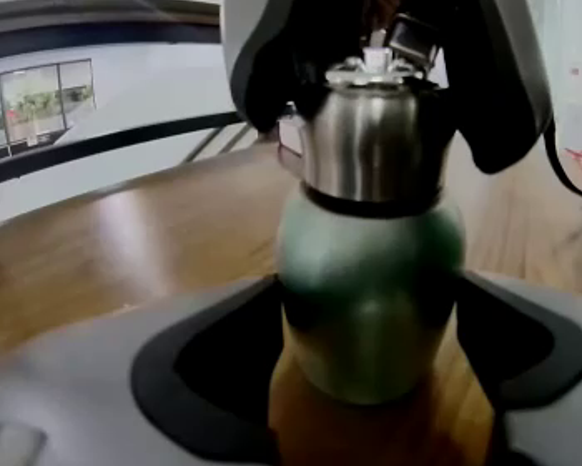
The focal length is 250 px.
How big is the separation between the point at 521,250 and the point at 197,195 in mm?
358

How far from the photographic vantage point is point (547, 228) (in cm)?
17.8

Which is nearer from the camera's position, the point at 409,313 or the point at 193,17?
the point at 409,313

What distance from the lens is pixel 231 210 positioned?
0.932ft

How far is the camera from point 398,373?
0.369 ft

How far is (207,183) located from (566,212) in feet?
1.549

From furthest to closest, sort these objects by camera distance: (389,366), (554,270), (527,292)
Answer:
(554,270), (389,366), (527,292)

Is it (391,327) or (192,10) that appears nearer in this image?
(391,327)

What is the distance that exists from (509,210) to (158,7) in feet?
2.022

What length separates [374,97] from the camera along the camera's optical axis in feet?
0.204

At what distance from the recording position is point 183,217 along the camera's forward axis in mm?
278

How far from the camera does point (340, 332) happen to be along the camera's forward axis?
0.102 m

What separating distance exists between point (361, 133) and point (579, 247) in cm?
26.3

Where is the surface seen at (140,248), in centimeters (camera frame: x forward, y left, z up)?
(23.5, 13.9, -2.0)

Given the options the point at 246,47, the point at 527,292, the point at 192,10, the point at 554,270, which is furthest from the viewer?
the point at 192,10

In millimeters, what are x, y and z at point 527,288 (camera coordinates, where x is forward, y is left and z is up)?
(70, -85, -28)

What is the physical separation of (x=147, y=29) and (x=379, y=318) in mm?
518

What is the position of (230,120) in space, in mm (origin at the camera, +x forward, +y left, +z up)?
(546, 149, 247)

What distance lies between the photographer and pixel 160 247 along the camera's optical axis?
0.236 m

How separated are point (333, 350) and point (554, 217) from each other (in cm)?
28.8

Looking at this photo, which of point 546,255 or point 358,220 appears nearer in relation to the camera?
point 358,220

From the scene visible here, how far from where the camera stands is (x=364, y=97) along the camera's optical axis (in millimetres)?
63

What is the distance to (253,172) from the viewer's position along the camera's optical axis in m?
0.379
